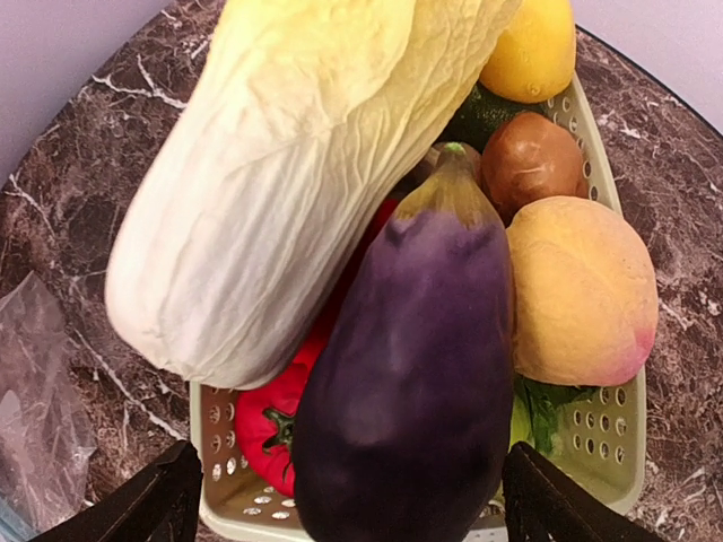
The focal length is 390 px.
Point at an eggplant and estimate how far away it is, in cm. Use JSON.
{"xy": [404, 411], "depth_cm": 9.7}
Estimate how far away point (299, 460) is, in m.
0.115
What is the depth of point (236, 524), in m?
0.143
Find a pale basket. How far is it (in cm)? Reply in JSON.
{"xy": [601, 434], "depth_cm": 16.1}
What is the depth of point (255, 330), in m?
0.112
